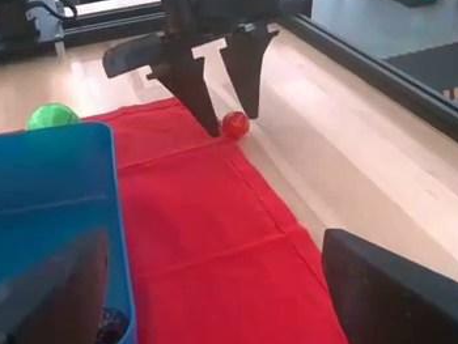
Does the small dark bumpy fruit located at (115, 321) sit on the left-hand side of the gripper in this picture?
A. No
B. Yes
B. Yes
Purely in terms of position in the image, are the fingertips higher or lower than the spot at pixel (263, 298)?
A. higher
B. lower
A. higher
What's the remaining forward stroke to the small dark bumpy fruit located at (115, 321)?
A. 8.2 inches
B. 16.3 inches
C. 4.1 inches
C. 4.1 inches
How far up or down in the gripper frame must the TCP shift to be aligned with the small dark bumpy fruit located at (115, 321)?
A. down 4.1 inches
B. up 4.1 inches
A. down 4.1 inches
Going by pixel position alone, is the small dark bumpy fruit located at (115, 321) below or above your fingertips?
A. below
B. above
A. below
